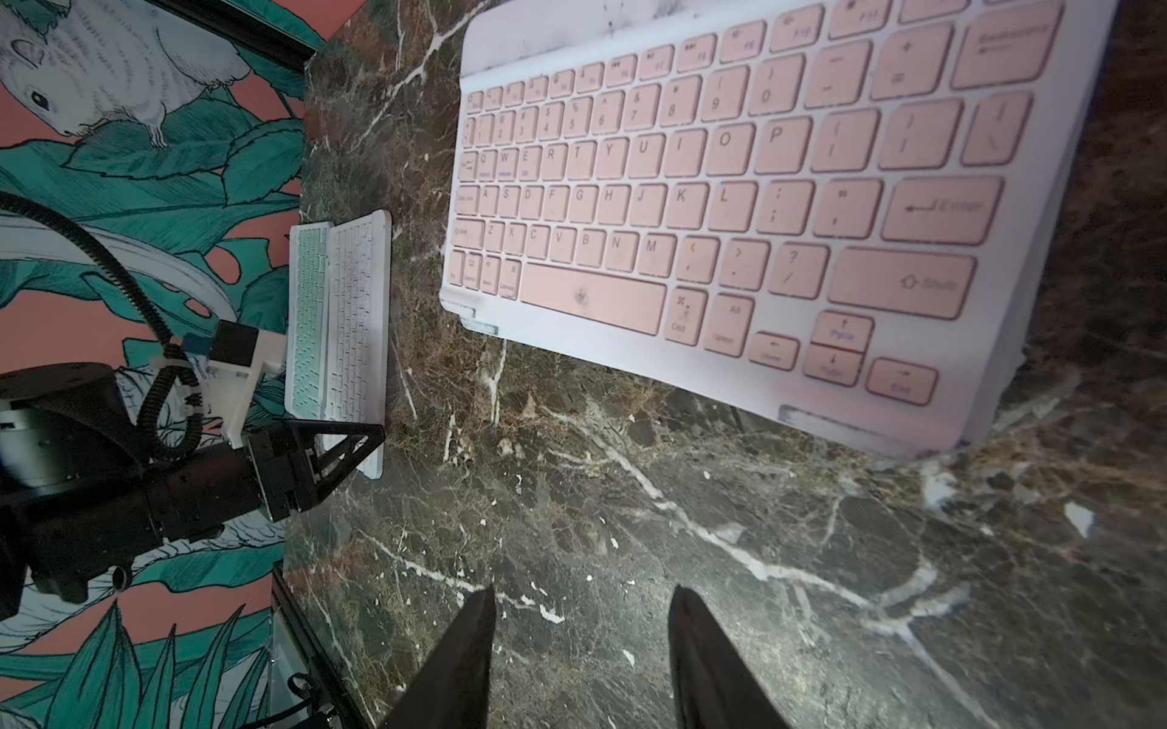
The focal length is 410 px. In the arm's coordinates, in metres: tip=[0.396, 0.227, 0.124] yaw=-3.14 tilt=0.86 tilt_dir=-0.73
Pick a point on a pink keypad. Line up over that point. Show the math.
Pink keypad: pixel (727, 189)
Going straight down, the gripper lands at: (744, 515)
Error right in the image ≈ 0.016 m, ignoring height (the point only appears left of the landing spot because of the viewpoint)
Error up in the image ≈ 0.108 m
Image right, in the arm's axes = (cos(yaw), sin(yaw)) = (cos(-3.14), sin(-3.14)) = (-1.000, -0.002)
Image up, in the arm's axes = (-sin(yaw), cos(yaw)) = (0.002, -1.000)
Move = error right · image right + error up · image up = 0.016 · (-1.000, -0.002) + 0.108 · (0.002, -1.000) = (-0.016, -0.108) m
Goal = tip + move = (0.396, 0.227) + (-0.016, -0.108) = (0.380, 0.119) m
Distance to move = √((-0.016)² + (-0.108)²) = 0.109 m
Lined up already (within 0.02 m)? 0.109 ≥ 0.02, so no
